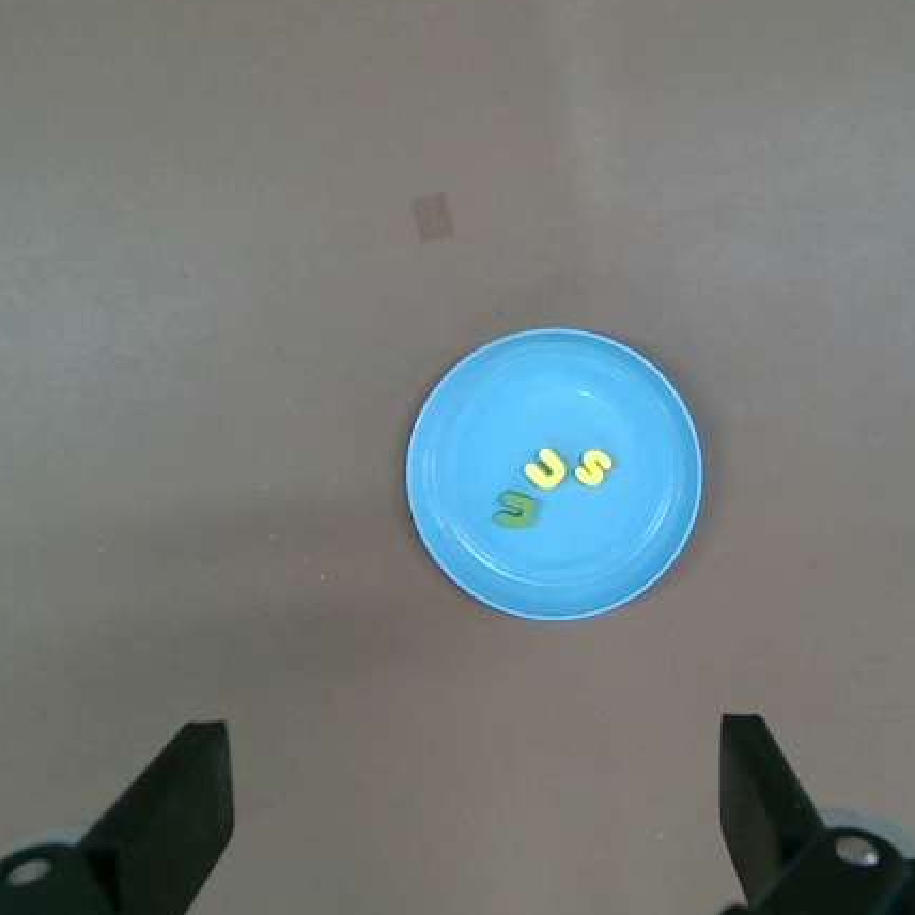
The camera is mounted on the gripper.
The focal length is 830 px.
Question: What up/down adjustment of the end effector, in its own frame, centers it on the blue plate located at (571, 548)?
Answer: It's 2.4 inches down.

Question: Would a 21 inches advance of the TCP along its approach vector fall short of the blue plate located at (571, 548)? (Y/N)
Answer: N

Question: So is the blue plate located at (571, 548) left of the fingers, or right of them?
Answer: Right, as far as I can tell.

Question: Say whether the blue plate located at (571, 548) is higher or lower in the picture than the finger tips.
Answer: The blue plate located at (571, 548) is higher in the picture.

